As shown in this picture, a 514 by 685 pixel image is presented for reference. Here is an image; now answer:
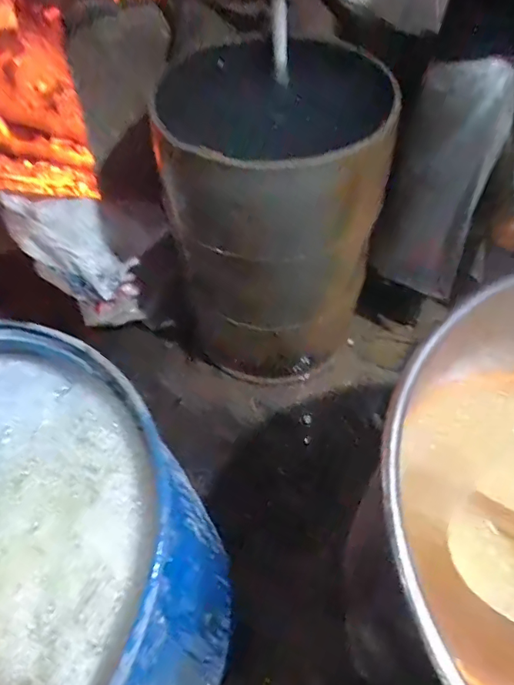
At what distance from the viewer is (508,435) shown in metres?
0.917

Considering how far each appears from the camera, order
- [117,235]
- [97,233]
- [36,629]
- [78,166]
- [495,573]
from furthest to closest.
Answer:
[78,166] → [117,235] → [97,233] → [495,573] → [36,629]

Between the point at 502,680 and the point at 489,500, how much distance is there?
24.0 cm

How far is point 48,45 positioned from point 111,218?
113.1 centimetres

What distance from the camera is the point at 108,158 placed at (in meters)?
1.555

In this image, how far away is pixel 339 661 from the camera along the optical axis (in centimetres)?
107.4

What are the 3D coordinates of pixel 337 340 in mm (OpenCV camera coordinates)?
(256, -6, 1547)

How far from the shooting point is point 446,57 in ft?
3.522

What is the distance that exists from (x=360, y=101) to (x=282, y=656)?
1.250 metres

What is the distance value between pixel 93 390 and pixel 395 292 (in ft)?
3.822

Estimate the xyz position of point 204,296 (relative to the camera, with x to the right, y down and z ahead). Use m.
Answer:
(-0.165, -0.143, 1.522)

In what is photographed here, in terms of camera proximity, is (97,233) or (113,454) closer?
(113,454)

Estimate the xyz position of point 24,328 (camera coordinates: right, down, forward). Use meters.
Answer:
(-0.313, -0.019, 0.655)

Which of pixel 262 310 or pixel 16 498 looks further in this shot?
pixel 262 310

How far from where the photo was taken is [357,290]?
4.873 ft

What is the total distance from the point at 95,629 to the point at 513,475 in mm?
631

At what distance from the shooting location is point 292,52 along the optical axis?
119.7cm

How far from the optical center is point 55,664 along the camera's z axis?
481 millimetres

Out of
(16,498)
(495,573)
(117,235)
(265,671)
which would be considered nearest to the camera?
(16,498)

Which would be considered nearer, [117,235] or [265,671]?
[265,671]

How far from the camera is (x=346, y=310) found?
1.498 metres

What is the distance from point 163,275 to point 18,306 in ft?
2.177

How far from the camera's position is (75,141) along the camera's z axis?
2312mm
